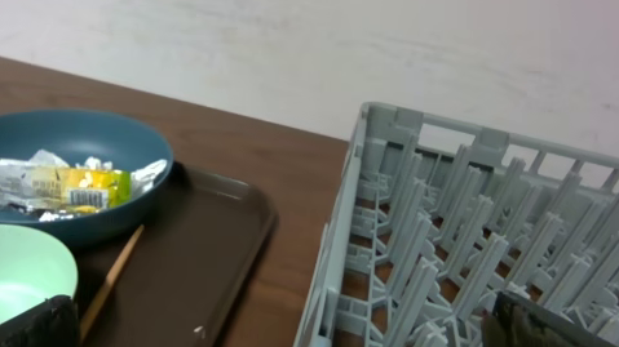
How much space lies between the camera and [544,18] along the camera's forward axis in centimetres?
52.5

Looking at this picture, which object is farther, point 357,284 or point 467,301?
point 357,284

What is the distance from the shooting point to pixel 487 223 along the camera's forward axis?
470 millimetres

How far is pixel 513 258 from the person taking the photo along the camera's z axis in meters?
0.43

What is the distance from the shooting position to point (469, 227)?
13.96 inches

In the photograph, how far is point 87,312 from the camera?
10.88 inches

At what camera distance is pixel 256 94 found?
619mm

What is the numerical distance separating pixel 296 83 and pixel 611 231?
0.41 m

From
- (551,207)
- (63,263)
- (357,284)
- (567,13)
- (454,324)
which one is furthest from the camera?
(567,13)

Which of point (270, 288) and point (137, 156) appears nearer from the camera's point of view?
point (270, 288)

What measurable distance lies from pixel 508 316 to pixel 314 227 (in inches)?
13.23

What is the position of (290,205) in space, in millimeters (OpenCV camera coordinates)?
(-22, 35, 452)

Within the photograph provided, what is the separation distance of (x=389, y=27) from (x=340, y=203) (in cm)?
34.4

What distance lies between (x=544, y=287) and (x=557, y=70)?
11.61 inches

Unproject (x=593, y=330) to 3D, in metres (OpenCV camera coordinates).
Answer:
(0.166, 0.093, 0.258)

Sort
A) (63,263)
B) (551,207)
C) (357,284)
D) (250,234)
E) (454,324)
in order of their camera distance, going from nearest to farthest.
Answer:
(63,263) → (454,324) → (357,284) → (250,234) → (551,207)

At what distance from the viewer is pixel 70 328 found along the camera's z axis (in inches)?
3.44

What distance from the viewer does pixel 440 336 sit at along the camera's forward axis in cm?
20.7

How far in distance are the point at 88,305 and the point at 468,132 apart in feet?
1.34

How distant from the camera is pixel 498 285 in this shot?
385 mm

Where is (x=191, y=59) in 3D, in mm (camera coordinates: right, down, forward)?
(-175, -169, 610)

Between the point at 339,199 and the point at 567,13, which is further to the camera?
the point at 567,13

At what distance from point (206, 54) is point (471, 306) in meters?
0.48
